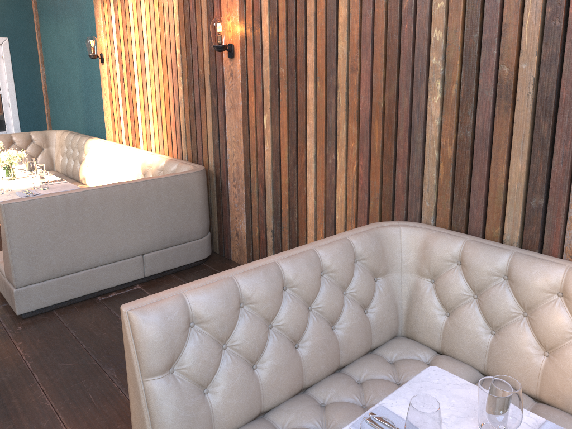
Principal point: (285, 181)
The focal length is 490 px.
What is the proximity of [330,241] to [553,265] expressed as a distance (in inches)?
39.7

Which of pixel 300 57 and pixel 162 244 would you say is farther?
pixel 162 244

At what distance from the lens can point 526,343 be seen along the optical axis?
2.18 metres

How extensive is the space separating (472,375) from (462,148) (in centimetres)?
112

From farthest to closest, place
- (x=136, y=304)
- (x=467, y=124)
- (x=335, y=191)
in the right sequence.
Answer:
1. (x=335, y=191)
2. (x=467, y=124)
3. (x=136, y=304)

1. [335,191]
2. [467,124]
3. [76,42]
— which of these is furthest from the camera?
[76,42]

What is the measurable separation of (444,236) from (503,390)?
4.48ft

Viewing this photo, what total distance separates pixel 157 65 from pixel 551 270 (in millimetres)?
4049

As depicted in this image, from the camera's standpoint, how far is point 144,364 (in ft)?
5.87

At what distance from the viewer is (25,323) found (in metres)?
3.44

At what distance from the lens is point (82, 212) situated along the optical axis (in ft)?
11.9

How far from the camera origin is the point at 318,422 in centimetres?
203

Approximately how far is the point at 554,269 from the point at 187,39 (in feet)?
11.5

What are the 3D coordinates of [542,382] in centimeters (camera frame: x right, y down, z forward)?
(111, 87, 213)

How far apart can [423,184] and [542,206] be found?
671 mm

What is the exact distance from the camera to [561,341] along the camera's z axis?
2.09m

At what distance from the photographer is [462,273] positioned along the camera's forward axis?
246cm

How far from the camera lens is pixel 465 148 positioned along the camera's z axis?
257 centimetres

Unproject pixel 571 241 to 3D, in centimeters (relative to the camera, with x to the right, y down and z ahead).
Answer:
(131, 28, 226)

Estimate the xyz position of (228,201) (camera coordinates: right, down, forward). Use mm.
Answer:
(-515, 180, 4404)

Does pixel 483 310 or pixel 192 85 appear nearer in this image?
pixel 483 310

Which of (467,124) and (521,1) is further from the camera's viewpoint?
(467,124)

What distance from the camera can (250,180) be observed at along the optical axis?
4.09 metres
